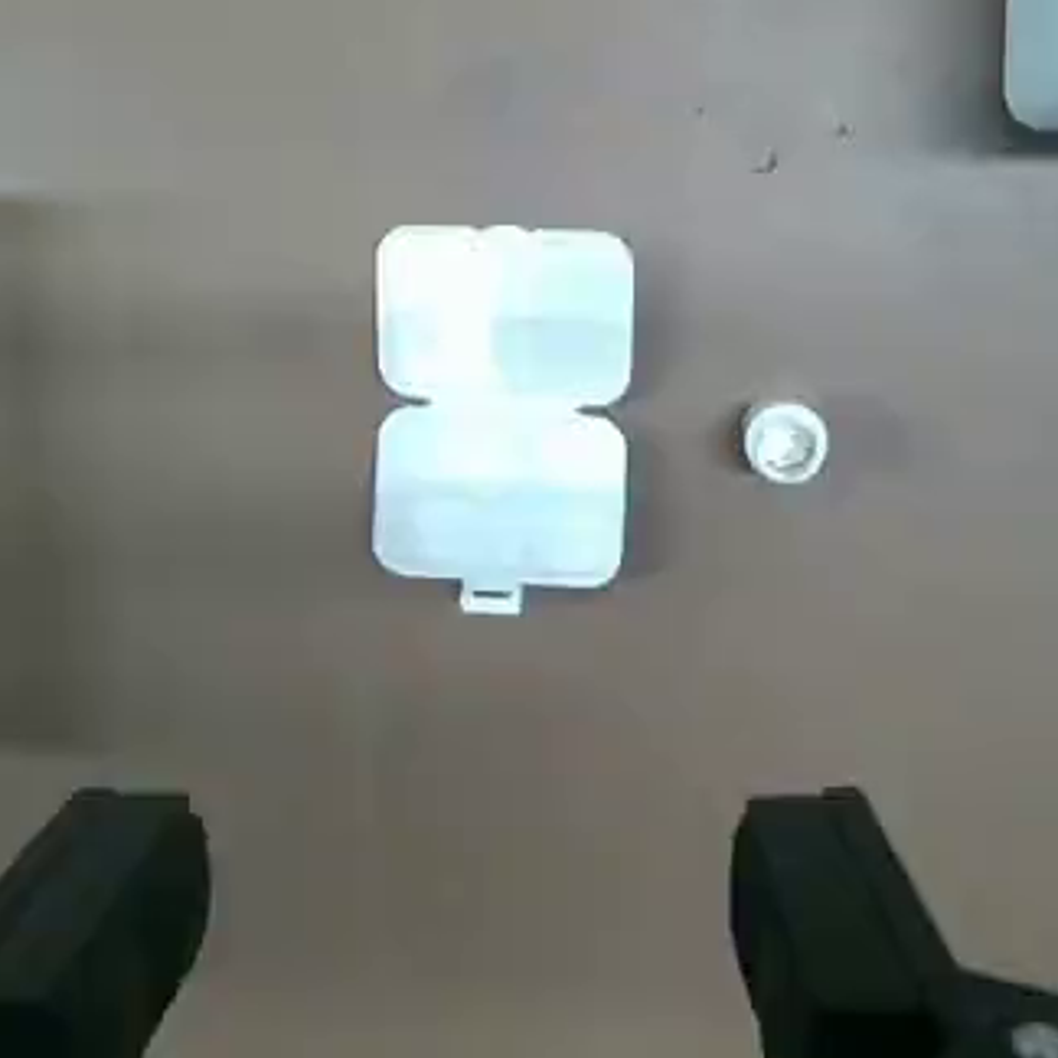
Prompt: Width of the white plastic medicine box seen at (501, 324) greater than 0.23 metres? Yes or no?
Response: No.

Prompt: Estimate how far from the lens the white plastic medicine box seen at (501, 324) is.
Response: 54.4 centimetres.

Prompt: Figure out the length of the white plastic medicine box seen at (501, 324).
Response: 16.4 centimetres.

